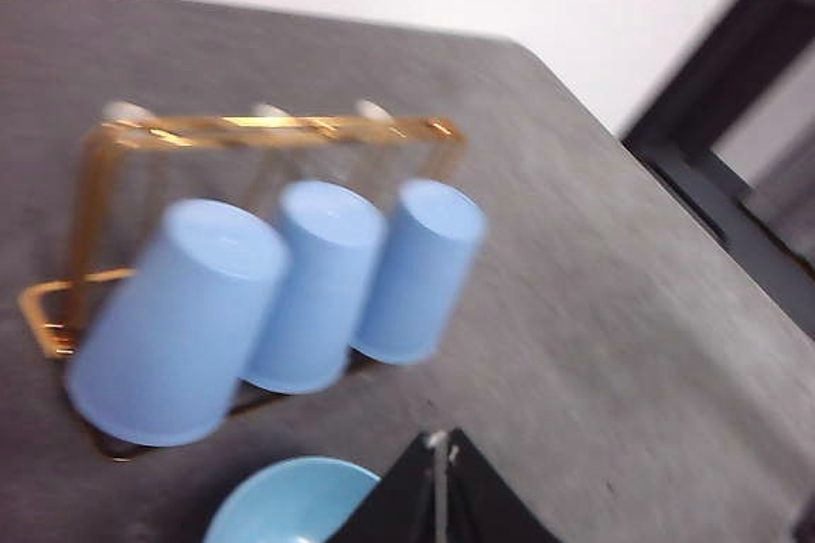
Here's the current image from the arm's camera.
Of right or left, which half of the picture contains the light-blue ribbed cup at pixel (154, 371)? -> left
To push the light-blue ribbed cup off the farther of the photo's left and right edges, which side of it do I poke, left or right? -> left
